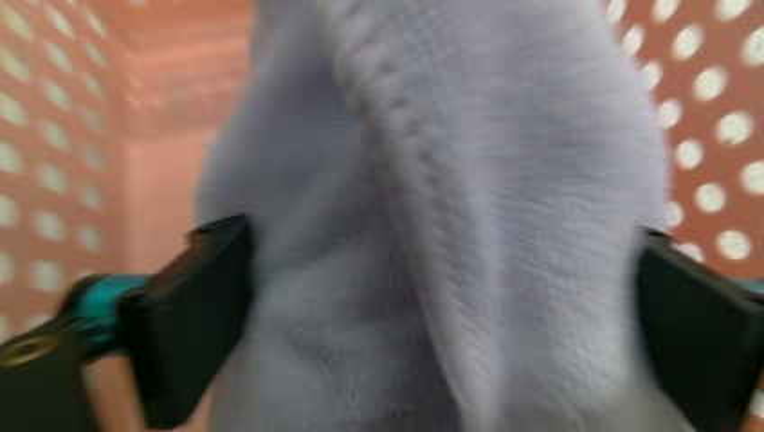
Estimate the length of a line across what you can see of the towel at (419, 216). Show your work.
Real size ≈ 11.6 cm
Edges: (199, 216), (662, 216)
Size in pixels = 662 - 199 = 463 px
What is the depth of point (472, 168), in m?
0.07
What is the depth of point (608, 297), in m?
0.08
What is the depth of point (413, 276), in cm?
8.0
